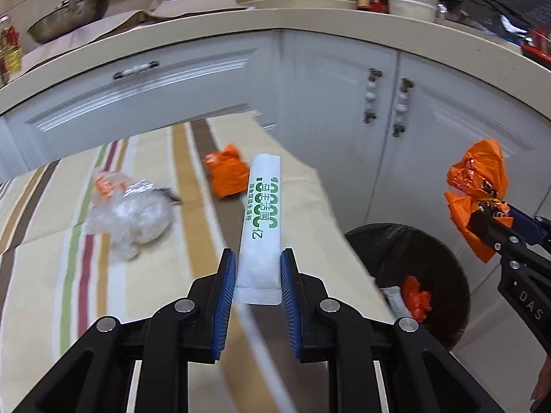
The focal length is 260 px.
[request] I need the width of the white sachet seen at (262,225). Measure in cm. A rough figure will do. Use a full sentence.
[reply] The width across the white sachet seen at (262,225) works out to 2 centimetres.
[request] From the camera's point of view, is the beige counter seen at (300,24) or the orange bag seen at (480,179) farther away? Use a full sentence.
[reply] Between the orange bag seen at (480,179) and the beige counter seen at (300,24), the greater distance from the camera belongs to the beige counter.
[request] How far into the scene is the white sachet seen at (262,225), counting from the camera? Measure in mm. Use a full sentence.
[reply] Along the camera's viewing axis, the white sachet seen at (262,225) is 134 millimetres out.
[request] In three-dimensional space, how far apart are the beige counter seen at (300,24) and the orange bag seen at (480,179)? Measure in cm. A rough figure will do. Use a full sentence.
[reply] Going straight from the beige counter seen at (300,24) to the orange bag seen at (480,179) covers 58 centimetres.
